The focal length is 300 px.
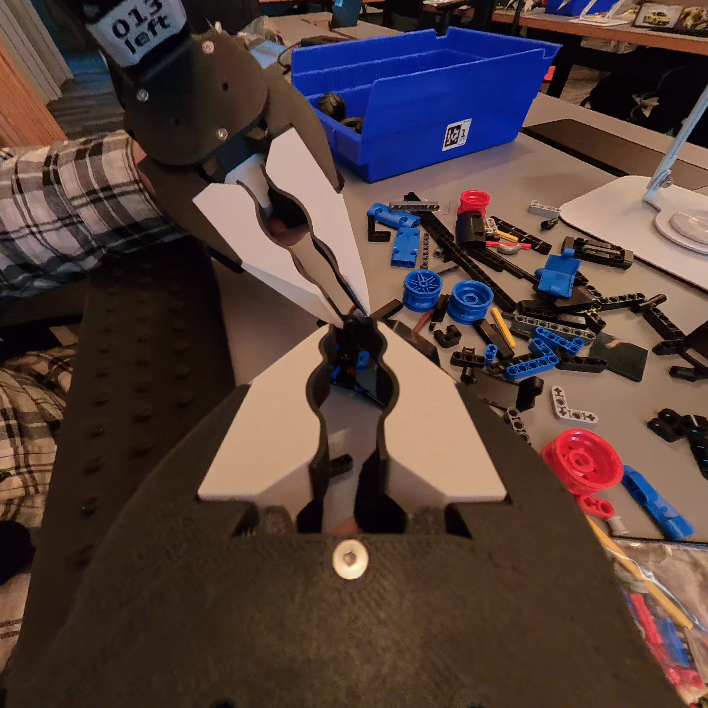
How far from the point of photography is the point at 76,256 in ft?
0.78

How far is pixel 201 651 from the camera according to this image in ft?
0.13

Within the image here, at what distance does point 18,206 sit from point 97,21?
6.91 inches

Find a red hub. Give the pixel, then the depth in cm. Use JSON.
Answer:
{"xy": [582, 460], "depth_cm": 16.2}

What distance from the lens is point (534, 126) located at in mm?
487

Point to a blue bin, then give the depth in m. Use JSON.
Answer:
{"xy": [421, 96], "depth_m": 0.330}

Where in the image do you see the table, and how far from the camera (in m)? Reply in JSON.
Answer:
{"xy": [268, 325], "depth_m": 0.243}

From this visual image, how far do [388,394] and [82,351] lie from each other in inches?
8.88

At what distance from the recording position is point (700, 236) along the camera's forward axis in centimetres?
27.7

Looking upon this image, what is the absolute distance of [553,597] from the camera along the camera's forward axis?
0.04m

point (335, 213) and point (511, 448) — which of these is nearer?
point (511, 448)

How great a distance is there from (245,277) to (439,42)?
0.54 m

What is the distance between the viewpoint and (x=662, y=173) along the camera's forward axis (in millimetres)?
310

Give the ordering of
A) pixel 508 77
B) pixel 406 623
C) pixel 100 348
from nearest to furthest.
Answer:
1. pixel 406 623
2. pixel 100 348
3. pixel 508 77

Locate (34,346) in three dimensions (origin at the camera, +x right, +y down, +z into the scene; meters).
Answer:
(-0.455, -0.011, 0.423)

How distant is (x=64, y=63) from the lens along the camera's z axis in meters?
3.85

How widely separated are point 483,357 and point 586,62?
92.34 inches

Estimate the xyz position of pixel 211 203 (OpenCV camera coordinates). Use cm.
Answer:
(-7.3, -7.7, 15.3)

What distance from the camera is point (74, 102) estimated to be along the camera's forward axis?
131.31 inches

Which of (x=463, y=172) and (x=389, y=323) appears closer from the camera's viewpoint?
(x=389, y=323)
